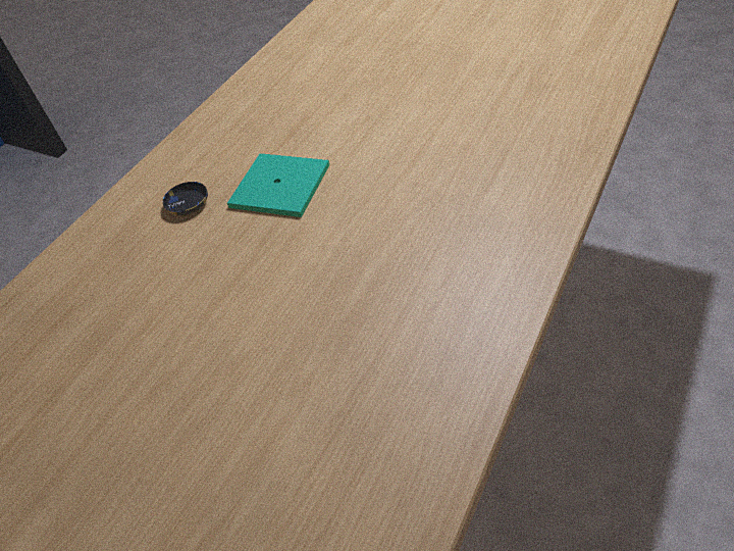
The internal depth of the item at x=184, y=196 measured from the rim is 0.4 inches.
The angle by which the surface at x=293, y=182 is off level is 0°.
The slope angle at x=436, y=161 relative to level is 0°.
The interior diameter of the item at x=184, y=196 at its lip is 2.1 inches.
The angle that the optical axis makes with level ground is 48°.
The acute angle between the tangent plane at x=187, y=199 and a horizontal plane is 0°.
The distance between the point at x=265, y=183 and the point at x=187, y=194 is 4.0 inches.
